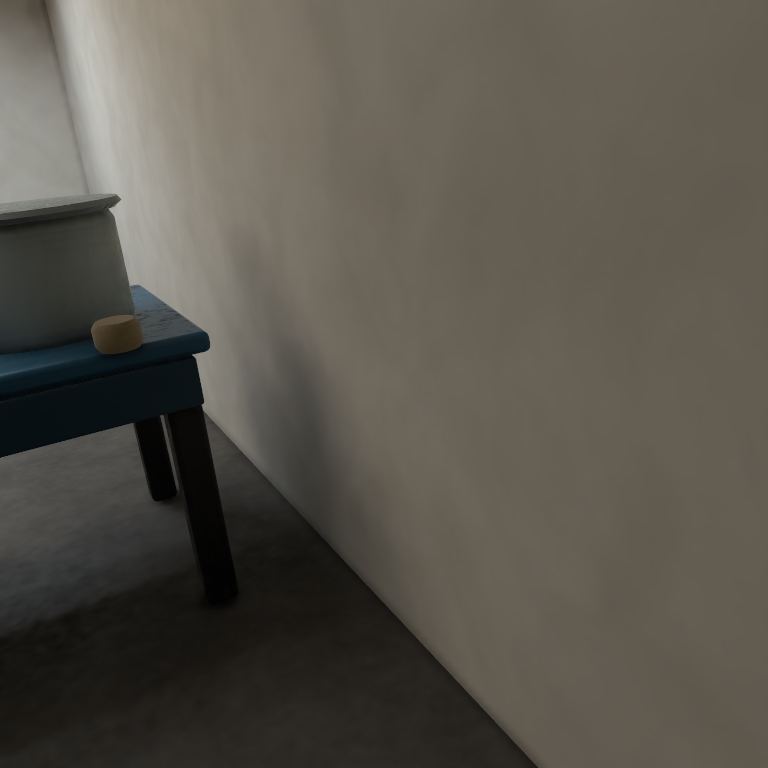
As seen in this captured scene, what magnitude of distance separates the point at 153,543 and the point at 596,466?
189.2 centimetres

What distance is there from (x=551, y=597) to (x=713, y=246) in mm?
745

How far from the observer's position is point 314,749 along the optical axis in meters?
1.61

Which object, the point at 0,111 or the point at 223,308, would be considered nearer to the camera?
the point at 223,308

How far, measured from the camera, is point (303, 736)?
1.65 m

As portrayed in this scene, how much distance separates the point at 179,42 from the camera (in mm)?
2495

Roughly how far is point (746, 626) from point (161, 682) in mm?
1503

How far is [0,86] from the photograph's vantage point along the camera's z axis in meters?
5.12

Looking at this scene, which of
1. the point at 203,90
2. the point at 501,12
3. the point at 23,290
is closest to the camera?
the point at 501,12

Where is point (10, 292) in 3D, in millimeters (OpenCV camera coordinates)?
(-959, -235, 1792)

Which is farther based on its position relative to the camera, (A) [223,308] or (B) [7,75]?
(B) [7,75]

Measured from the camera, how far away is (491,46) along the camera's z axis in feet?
3.56

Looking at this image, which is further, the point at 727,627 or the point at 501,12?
the point at 501,12

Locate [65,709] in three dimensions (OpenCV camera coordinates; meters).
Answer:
(-0.824, 0.842, 1.804)

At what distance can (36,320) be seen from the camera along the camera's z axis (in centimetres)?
183.1

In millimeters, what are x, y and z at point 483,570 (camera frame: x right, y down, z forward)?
(216, 404, 1512)

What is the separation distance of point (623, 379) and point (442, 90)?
0.60 m

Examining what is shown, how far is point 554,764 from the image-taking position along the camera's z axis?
145.2cm

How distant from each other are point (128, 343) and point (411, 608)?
1.03 meters

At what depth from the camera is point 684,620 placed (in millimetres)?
1026

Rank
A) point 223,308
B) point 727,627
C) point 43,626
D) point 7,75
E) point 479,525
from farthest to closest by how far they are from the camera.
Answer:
point 7,75, point 223,308, point 43,626, point 479,525, point 727,627

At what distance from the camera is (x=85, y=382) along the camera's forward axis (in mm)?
1761

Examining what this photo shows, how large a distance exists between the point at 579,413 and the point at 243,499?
75.52 inches
